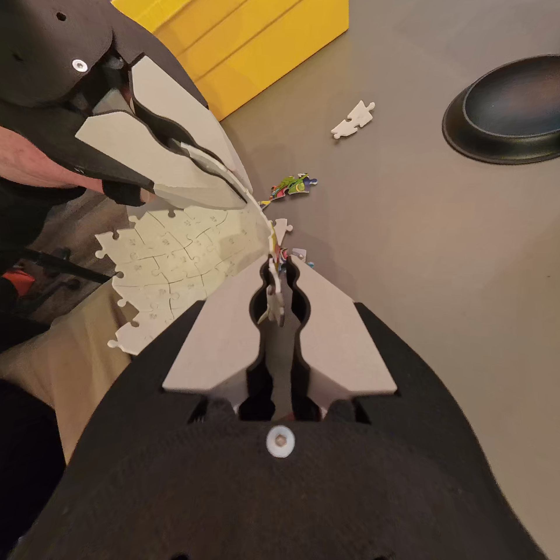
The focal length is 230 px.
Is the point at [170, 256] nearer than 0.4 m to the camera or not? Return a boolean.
True
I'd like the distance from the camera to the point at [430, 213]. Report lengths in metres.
Approximately 0.168 m.
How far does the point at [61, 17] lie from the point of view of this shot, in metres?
Approximately 0.118 m.
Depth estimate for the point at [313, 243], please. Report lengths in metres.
Approximately 0.195 m.
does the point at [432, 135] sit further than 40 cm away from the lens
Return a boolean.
False
